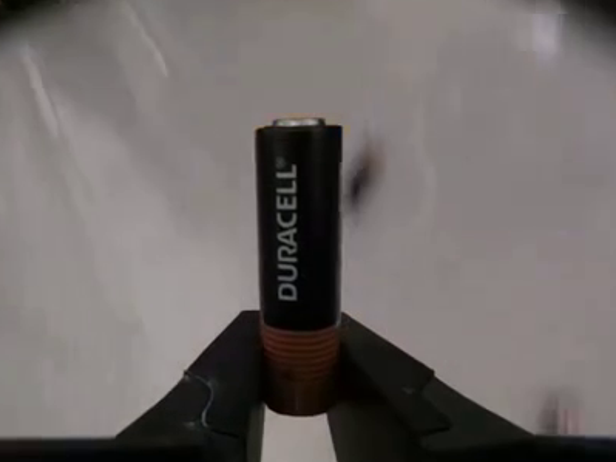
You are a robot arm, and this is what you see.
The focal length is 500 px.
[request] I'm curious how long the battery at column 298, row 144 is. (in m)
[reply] Maybe 0.047m.
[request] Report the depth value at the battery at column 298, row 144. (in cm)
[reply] Looks like 7.4cm.
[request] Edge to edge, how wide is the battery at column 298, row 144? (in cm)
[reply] Maybe 1.3cm.
